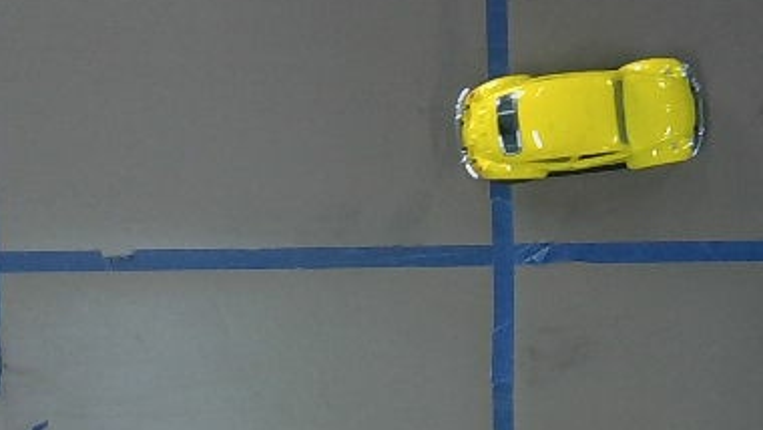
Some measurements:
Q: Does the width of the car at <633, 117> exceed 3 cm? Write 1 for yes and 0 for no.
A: 1
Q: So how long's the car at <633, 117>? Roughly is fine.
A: 11 cm
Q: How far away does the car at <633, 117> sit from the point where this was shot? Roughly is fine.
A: 41 cm
